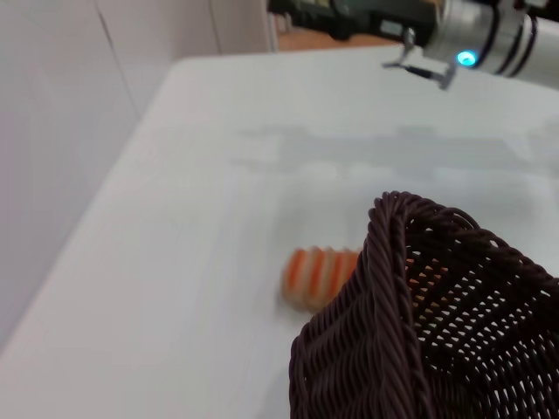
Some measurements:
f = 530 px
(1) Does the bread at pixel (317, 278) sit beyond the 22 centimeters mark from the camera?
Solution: yes
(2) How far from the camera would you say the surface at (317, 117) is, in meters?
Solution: 0.759
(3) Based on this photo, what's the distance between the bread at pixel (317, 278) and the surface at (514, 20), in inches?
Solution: 11.2
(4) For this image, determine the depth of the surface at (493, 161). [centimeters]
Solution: 64.5
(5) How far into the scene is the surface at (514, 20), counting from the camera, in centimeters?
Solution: 46.3
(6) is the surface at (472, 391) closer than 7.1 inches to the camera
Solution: no
